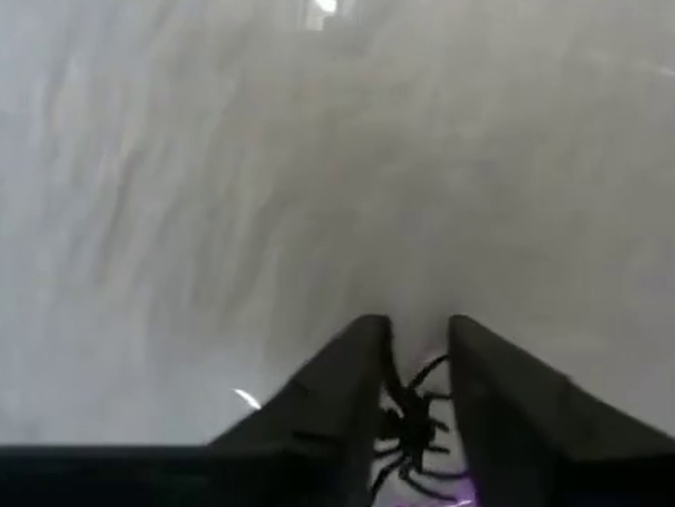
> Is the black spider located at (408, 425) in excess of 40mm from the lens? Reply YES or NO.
YES.
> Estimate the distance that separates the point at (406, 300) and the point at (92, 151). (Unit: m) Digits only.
0.047
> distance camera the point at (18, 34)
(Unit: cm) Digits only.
6.0
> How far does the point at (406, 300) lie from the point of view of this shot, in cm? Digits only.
7.8
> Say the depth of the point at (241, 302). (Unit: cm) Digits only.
7.4
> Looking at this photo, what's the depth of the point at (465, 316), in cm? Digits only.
8.8
